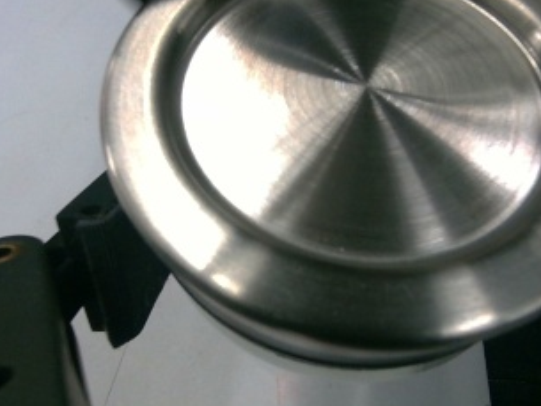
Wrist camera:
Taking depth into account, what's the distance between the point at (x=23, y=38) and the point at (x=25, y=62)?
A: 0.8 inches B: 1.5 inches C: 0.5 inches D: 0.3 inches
B

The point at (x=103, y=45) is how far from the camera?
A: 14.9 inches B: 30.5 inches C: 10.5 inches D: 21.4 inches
A

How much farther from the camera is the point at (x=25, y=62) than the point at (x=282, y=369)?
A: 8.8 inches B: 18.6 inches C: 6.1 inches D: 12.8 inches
C

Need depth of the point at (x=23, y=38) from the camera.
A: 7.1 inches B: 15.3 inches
B

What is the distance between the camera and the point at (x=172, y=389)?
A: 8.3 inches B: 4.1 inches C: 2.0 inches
A

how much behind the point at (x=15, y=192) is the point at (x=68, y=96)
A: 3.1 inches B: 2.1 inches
B

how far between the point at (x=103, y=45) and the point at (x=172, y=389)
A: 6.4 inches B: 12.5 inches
B

